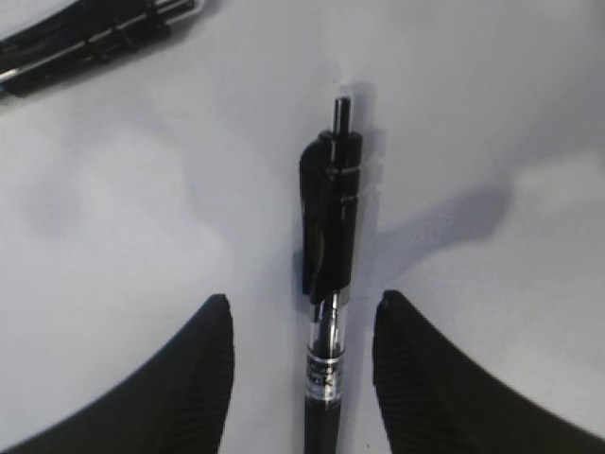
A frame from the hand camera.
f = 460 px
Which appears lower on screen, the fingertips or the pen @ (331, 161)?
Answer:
the fingertips
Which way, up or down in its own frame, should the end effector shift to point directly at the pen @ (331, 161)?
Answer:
up
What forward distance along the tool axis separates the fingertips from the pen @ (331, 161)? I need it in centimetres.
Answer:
1.0cm
